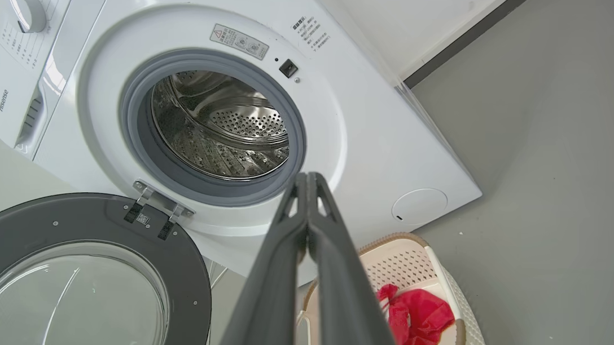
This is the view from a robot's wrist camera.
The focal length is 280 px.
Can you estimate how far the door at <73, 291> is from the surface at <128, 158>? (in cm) 25.8
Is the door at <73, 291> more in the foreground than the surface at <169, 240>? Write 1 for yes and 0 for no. 1
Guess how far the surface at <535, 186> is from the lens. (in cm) 53.8
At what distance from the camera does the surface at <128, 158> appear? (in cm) 55.8
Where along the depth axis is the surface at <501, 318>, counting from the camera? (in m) 0.464
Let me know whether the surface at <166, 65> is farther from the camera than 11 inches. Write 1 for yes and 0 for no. 1
